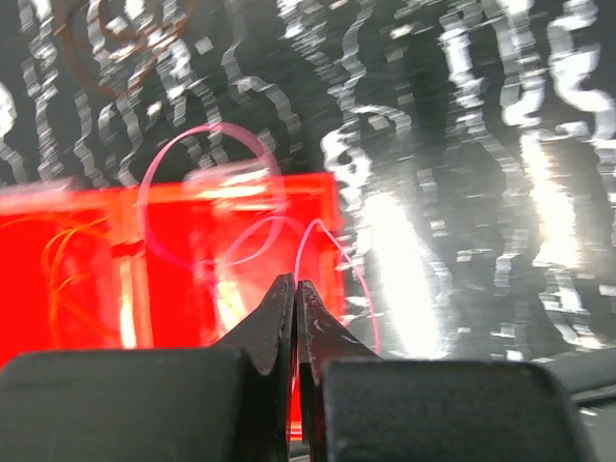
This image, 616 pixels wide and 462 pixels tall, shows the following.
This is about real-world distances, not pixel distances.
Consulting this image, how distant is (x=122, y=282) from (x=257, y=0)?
22.0 centimetres

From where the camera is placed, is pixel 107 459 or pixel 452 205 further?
pixel 452 205

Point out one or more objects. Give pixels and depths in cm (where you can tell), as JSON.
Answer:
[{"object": "pale pink wire", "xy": [149, 181]}, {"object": "bin", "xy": [65, 285], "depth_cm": 31.1}]

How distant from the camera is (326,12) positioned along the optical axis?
0.292m

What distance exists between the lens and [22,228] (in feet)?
0.945

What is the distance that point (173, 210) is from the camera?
0.774 ft

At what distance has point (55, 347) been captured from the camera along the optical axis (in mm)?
311

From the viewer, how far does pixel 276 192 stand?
221 millimetres

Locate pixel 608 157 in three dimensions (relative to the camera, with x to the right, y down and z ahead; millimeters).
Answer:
(212, -52, 285)

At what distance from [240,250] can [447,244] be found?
15.3 cm

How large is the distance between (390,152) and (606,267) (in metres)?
0.176

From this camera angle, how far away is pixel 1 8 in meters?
0.308

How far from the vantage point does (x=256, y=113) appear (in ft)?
0.982

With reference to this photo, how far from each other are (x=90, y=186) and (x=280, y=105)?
0.160 meters

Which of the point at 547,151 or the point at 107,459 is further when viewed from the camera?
the point at 547,151

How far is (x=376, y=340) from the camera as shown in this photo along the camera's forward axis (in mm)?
89

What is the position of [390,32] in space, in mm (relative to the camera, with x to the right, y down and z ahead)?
(59, -142, 290)
